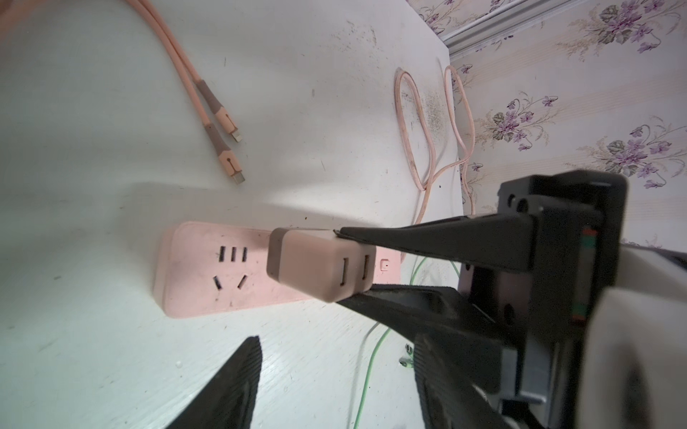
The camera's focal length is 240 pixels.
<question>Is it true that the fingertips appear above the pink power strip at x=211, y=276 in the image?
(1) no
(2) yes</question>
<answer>1</answer>
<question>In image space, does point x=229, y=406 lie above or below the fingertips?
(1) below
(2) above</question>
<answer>1</answer>
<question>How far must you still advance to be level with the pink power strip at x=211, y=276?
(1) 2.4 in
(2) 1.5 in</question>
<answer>2</answer>
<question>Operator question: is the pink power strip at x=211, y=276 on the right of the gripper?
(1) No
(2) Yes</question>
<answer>1</answer>
